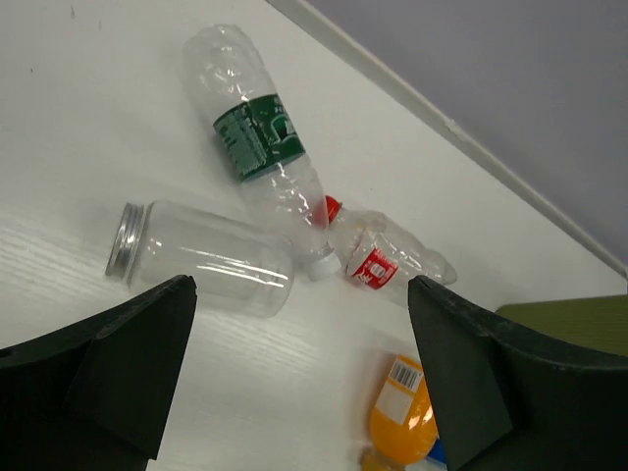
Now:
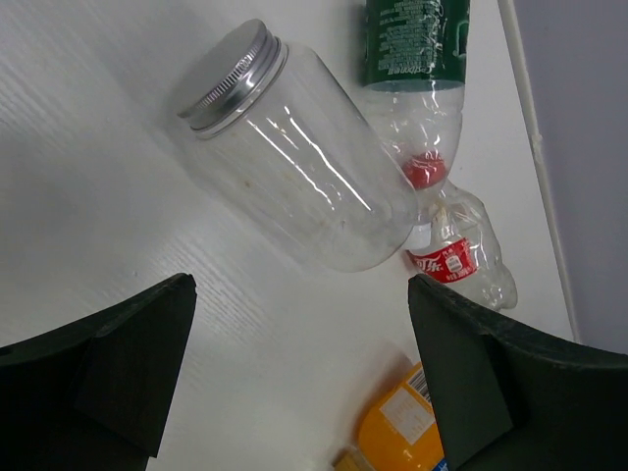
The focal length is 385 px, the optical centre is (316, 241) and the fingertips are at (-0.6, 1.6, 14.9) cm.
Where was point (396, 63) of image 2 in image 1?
[244, 166]
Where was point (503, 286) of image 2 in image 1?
[432, 269]
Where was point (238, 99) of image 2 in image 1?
[128, 252]
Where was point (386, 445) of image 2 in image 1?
[386, 434]
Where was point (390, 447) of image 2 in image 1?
[389, 434]
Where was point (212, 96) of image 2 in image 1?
[113, 258]
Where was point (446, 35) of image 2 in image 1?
[266, 134]
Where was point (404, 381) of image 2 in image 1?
[387, 375]
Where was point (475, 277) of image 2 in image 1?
[402, 272]
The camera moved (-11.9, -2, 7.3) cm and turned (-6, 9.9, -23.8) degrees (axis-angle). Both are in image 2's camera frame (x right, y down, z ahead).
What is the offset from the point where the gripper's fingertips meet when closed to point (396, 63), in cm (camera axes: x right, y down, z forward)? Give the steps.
In image 1: (244, 166)
Lens distortion: small
Without the rotation = (244, 166) rotated by (6, -9.9, 23.8) degrees = (219, 81)
Parallax in x = 219 - 396 = -177 px
Pixels from centre = 219 - 316 = -97 px
Depth = (focal length * move right - pixels from centre * move ahead) / parallax = (385 * (-11.9) - (-97) * 7.3) / (-177) = (-4581.5 - (-708.1)) / (-177) = -3873.4 / (-177) = 21.9 cm
Right of the camera = (x - centre x) * depth / focal length = (396 - 316) * 21.9 / 385 = 4.6 cm
Down from the camera = (y - centre y) * depth / focal length = (63 - 241) * 21.9 / 385 = -10.1 cm
Offset = (right, down, depth) - fingertips = (4.6, -10.1, 21.9) - (-0.6, 1.6, 14.9) = (5.2, -11.7, 7.0) cm
Between the fingers? no
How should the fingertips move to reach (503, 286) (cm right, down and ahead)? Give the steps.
In image 1: (432, 269)
Lens distortion: small
Without the rotation = (432, 269) rotated by (6, -9.9, 23.8) degrees = (352, 259)
Parallax in x = 352 - 503 = -151 px
Pixels from centre = 352 - 316 = 36 px
Depth = (focal length * move right - pixels from centre * move ahead) / parallax = (385 * (-11.9) - 36 * 7.3) / (-151) = (-4581.5 - 262.8) / (-151) = -4844.3 / (-151) = 32.1 cm
Right of the camera = (x - centre x) * depth / focal length = (503 - 316) * 32.1 / 385 = 15.6 cm
Down from the camera = (y - centre y) * depth / focal length = (286 - 241) * 32.1 / 385 = 3.8 cm
Offset = (right, down, depth) - fingertips = (15.6, 3.8, 32.1) - (-0.6, 1.6, 14.9) = (16.2, 2.2, 17.2) cm
Between the fingers? no
